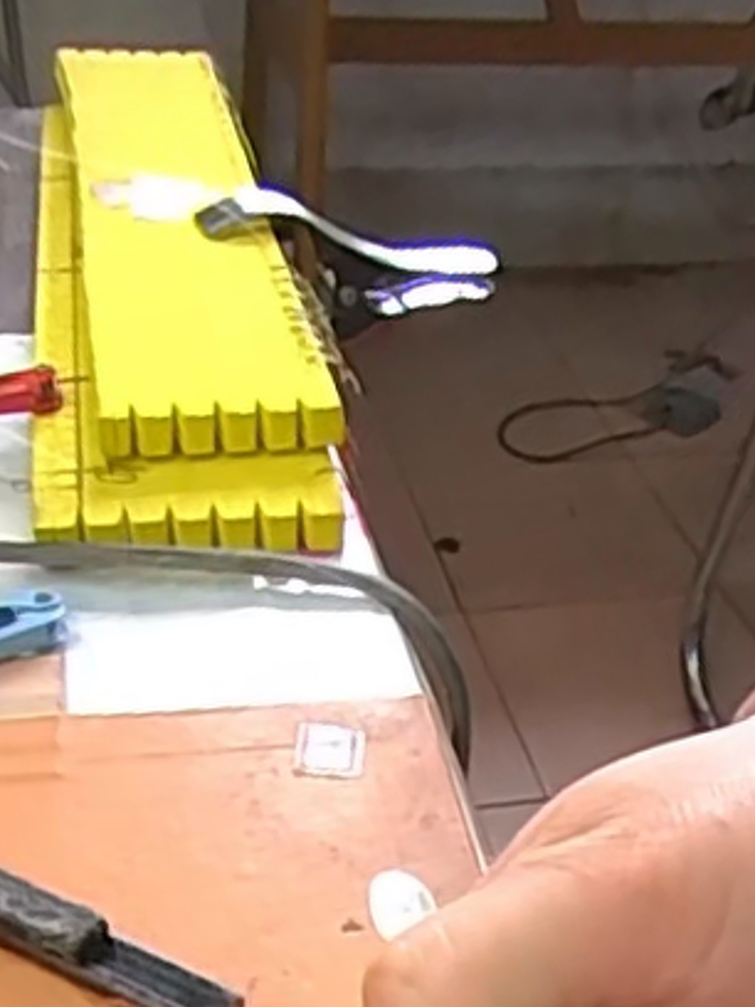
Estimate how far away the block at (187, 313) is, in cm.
47.8
